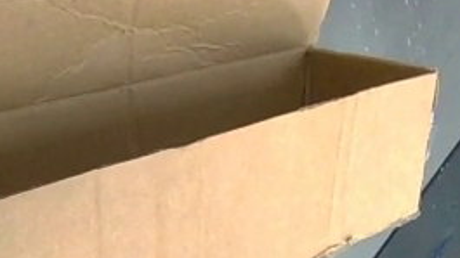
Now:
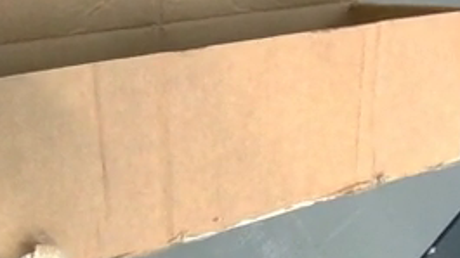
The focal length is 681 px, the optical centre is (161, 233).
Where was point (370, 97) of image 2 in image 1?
[345, 166]
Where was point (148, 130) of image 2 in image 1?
[146, 230]
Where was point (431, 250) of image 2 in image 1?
out of view
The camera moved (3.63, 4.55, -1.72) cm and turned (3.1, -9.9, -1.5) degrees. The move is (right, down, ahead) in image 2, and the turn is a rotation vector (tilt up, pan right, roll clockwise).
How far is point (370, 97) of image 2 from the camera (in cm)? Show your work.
Match in image 1: (345, 166)
Lens distortion: small
Corrected for the turn = (345, 166) rotated by (-3.1, 9.9, 1.5) degrees = (479, 207)
Shift in y = 207 - 97 = 110 px
Pixels from centre = 207 - 233 = -26 px
Depth = (focal length * move down - pixels from centre * move ahead) / shift = (681 * 4.55 - (-26) * (-1.72)) / 110 = (3098.55 - 44.72) / 110 = 3053.83 / 110 = 27.8 cm
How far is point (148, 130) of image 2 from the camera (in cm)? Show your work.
Match in image 1: (146, 230)
Lens distortion: small
Corrected for the turn = (146, 230) rotated by (-3.1, 9.9, 1.5) degrees = (264, 268)
Shift in y = 268 - 130 = 138 px
Pixels from centre = 268 - 233 = 35 px
Depth = (focal length * move down - pixels from centre * move ahead) / shift = (681 * 4.55 - 35 * (-1.72)) / 138 = (3098.55 - (-60.2)) / 138 = 3158.75 / 138 = 22.9 cm
